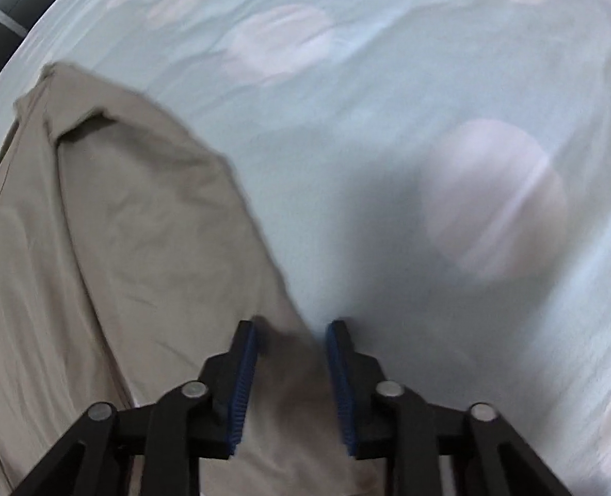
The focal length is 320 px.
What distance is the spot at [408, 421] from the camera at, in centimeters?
6.5 cm.
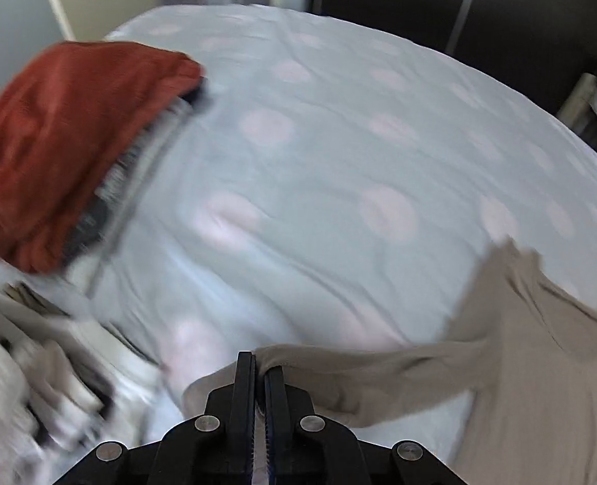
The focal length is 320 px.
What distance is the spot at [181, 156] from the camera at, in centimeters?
34.1 cm.
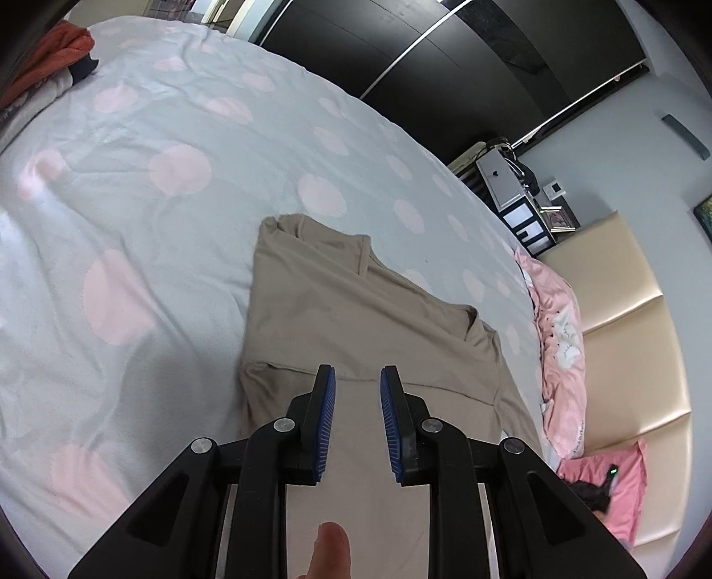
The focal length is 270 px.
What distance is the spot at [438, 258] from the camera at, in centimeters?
37.5 cm.
